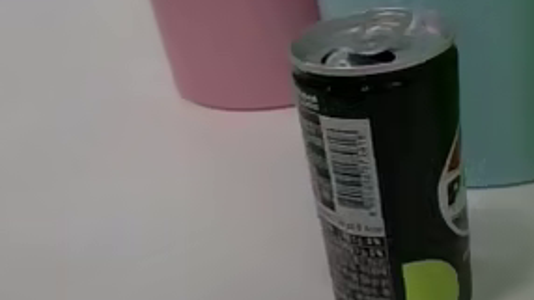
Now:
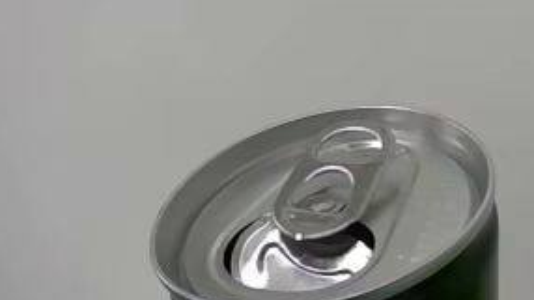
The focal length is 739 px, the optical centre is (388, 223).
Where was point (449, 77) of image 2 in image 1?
out of view
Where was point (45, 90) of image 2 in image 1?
out of view
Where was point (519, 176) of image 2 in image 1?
out of view
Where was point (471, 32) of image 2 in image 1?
out of view
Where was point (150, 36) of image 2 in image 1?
out of view
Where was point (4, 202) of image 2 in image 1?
out of view
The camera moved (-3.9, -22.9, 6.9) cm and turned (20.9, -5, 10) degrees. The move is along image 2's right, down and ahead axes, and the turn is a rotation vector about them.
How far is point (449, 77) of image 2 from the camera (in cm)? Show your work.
Match in image 1: out of view, so can't triangulate
Depth ≈ 34.9 cm
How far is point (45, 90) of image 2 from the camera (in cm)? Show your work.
Match in image 1: out of view, so can't triangulate
Depth ≈ 63.7 cm
